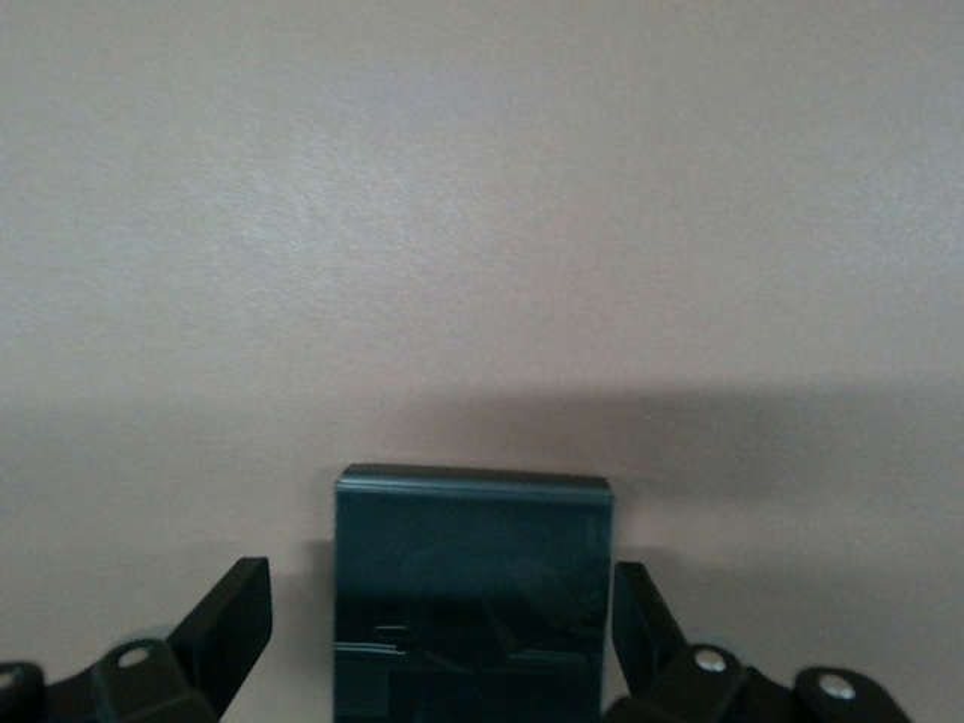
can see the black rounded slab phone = Yes
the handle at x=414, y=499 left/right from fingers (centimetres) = Not visible
